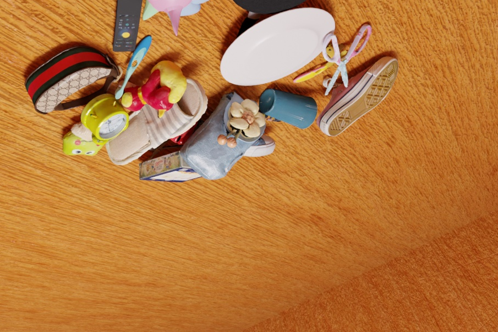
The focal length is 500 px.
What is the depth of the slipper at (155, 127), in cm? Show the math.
Edges: (108, 155), (205, 92)
Actual size across the line of sight ≈ 23.4 cm
Size in the image = sqrt((205 - 108)^2 + (155 - 92)^2) = 116 px
Depth = focal length * actual size / size in the image = 500 * 23.4 / 116 = 100.9 cm
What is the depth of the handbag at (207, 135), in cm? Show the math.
Edges: (243, 100), (183, 159)
Actual size across the line of sight ≈ 17.9 cm
Size in the image = sqrt((243 - 183)^2 + (159 - 100)^2) = 84 px
Depth = focal length * actual size / size in the image = 500 * 17.9 / 84 = 106.5 cm
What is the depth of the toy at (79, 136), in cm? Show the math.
Edges: (62, 144), (103, 144)
Actual size across the line of sight ≈ 8.4 cm
Size in the image = 103 - 62 = 41 px
Depth = focal length * actual size / size in the image = 500 * 8.4 / 41 = 102.4 cm
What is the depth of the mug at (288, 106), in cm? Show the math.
Edges: (258, 102), (316, 115)
Actual size across the line of sight ≈ 13.5 cm
Size in the image = sqrt((316 - 258)^2 + (115 - 102)^2) = 59 px
Depth = focal length * actual size / size in the image = 500 * 13.5 / 59 = 114.4 cm
